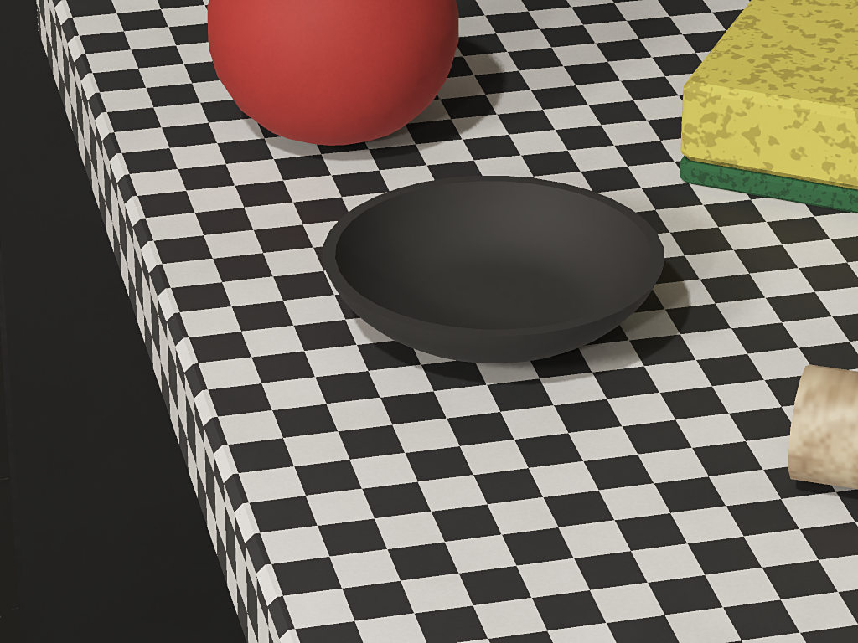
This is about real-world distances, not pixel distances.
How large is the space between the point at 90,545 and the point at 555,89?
318 mm

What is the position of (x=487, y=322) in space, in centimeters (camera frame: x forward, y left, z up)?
(81.4, -1.3, 0.0)

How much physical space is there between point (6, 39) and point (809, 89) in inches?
12.33

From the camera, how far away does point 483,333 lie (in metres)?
0.78

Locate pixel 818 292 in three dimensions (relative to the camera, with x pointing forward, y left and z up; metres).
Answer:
(0.836, -0.092, 0.007)

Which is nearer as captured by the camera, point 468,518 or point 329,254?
point 468,518

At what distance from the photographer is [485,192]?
84.6 centimetres

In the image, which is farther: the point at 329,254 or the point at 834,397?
the point at 329,254

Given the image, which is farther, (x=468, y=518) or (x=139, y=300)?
(x=139, y=300)

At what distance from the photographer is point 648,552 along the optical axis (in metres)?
0.74

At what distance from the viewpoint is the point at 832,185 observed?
87.1 cm

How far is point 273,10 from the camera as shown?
0.87m

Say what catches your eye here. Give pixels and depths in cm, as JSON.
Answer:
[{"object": "bowl", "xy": [493, 266], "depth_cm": 83.8}]

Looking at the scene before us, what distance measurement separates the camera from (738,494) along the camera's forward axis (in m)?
0.76

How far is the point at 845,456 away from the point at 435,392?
0.330ft

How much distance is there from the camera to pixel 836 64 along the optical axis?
0.88m

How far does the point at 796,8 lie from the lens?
0.91 meters

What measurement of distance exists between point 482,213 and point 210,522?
10.8cm
